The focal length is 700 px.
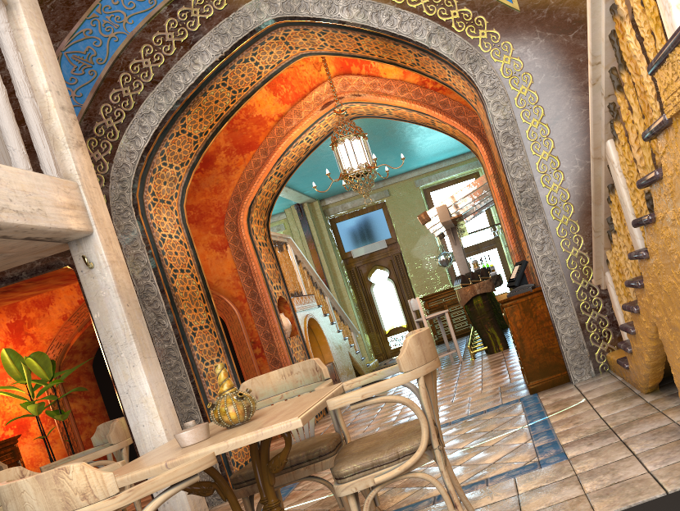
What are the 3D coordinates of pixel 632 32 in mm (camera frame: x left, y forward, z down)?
(-1393, 3257, -1105)

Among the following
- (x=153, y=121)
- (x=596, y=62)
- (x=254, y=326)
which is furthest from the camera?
(x=254, y=326)

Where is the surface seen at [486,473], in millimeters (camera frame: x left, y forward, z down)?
(-1031, 4751, 1533)

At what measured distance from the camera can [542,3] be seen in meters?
6.92

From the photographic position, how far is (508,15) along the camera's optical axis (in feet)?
22.9

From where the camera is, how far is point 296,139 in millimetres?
10830

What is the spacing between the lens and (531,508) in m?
3.73

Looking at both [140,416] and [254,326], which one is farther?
[254,326]

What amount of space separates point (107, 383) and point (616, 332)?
830 cm

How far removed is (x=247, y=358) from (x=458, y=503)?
751 centimetres

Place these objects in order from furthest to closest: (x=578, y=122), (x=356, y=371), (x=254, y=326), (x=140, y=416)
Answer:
1. (x=356, y=371)
2. (x=254, y=326)
3. (x=578, y=122)
4. (x=140, y=416)

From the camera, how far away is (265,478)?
372 centimetres

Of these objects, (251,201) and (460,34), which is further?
(251,201)

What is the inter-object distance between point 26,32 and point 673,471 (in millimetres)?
5156

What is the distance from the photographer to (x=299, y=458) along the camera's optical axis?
14.2ft

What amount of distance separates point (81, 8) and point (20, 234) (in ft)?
12.5

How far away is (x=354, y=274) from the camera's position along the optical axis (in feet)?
60.7

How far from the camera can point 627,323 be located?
5160 mm

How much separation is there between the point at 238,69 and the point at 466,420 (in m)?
4.38

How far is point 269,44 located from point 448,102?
3310 millimetres

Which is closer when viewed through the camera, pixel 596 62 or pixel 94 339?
pixel 596 62

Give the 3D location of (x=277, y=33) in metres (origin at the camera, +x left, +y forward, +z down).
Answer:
(0.63, 7.67, -2.27)

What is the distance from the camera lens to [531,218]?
6782 millimetres
